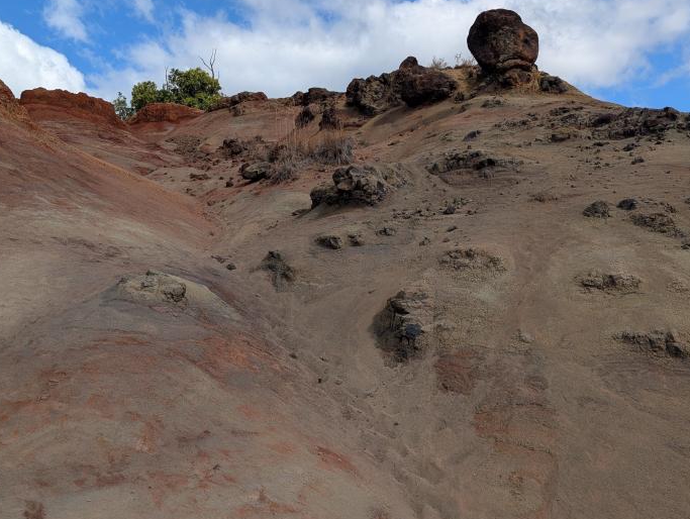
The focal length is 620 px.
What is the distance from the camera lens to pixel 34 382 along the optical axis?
12.5ft

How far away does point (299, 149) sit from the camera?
15.1 meters

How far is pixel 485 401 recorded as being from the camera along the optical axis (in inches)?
221

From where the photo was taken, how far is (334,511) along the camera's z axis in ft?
11.4

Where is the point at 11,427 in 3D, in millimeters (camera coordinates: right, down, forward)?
(-1877, 949, 3300)

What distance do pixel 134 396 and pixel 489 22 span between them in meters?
14.8

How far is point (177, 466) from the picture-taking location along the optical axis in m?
3.30

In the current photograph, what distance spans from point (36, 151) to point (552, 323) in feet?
28.7

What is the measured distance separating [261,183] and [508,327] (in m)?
9.16

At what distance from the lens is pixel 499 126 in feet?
41.4

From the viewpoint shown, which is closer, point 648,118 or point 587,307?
point 587,307

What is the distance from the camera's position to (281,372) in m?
5.58

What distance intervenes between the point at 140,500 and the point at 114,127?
24831mm

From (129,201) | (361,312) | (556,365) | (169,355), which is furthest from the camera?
(129,201)

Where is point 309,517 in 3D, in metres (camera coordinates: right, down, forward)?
(-0.19, 1.36, 3.25)

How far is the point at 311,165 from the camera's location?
14.3m

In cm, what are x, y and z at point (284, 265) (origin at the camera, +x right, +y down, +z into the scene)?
(-86, 8, 863)

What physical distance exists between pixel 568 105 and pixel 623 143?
9.33 feet

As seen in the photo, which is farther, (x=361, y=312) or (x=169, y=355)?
(x=361, y=312)

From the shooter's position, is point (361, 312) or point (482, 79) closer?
point (361, 312)

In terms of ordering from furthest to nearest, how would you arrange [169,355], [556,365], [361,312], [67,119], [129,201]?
[67,119] → [129,201] → [361,312] → [556,365] → [169,355]

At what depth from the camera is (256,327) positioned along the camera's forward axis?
6580 millimetres

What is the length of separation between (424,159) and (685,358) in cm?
698
